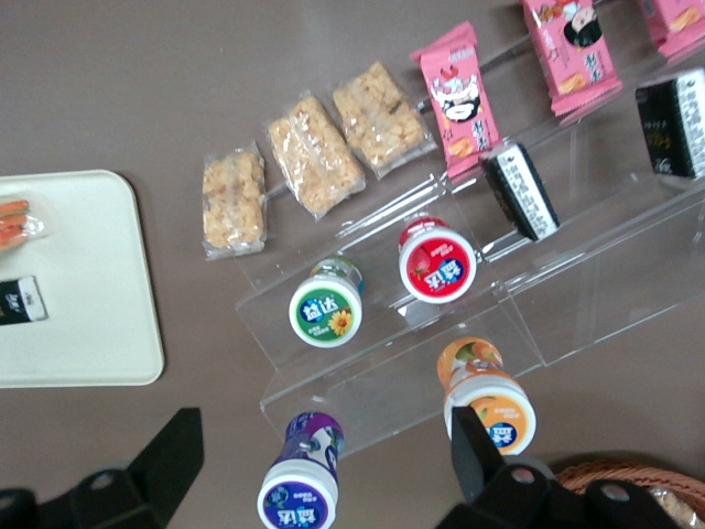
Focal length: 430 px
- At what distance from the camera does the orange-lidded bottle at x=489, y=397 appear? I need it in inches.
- 10.3 inches from the camera.
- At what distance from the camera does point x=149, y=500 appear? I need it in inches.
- 4.1 inches from the camera.
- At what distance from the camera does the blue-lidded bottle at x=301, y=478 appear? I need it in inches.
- 11.2 inches from the camera.
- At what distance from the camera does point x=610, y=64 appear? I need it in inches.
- 14.2 inches from the camera.
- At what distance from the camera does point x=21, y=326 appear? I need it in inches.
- 21.2 inches from the camera.
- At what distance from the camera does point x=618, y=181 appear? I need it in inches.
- 17.4 inches from the camera.
